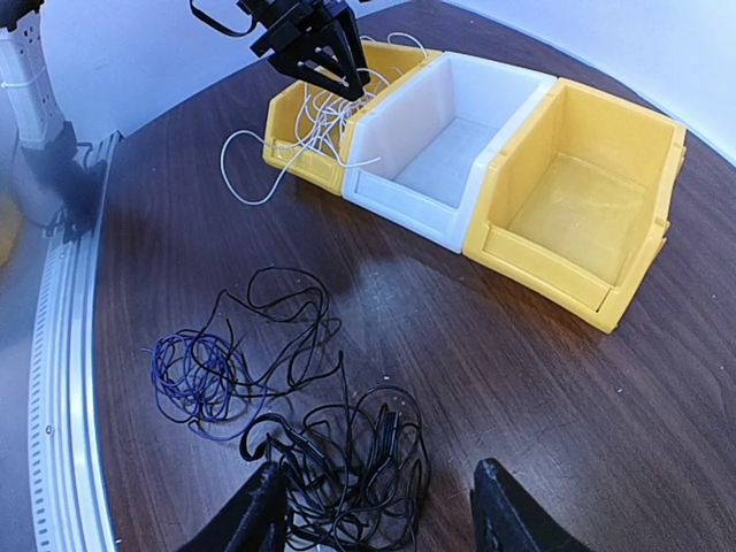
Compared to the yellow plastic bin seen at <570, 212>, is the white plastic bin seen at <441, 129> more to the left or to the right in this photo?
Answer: left
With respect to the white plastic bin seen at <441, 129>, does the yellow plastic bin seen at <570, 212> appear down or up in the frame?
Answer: down
